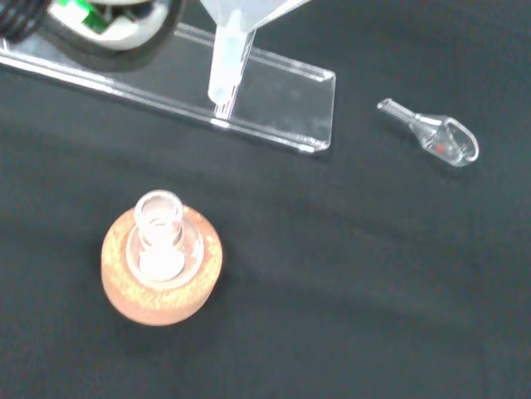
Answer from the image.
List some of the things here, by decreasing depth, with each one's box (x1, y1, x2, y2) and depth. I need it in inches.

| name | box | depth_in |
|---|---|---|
| clear acrylic stand | [0, 23, 336, 153] | 18.9 |
| round cork stand | [101, 205, 222, 326] | 12.6 |

